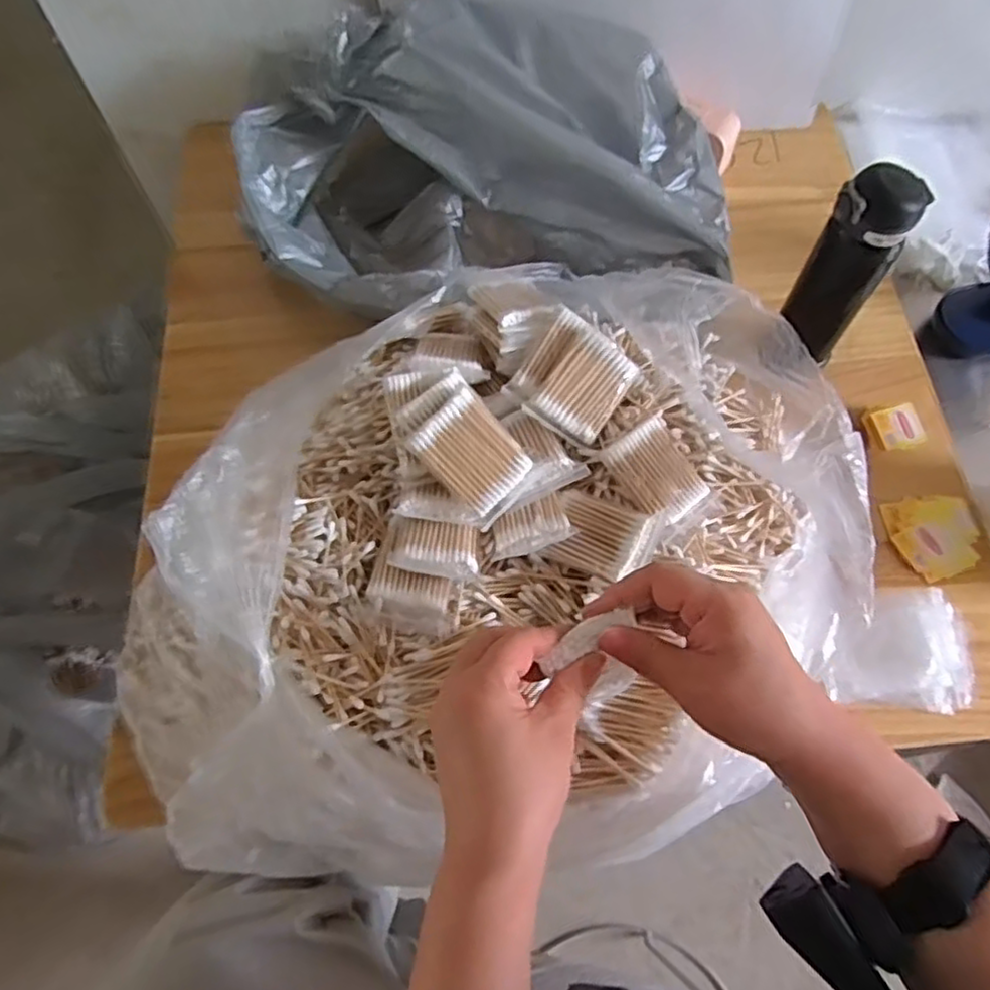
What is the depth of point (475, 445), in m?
0.48
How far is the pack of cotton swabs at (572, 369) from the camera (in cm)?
52.7
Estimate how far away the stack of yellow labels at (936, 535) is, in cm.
63.5
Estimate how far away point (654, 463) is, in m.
0.52
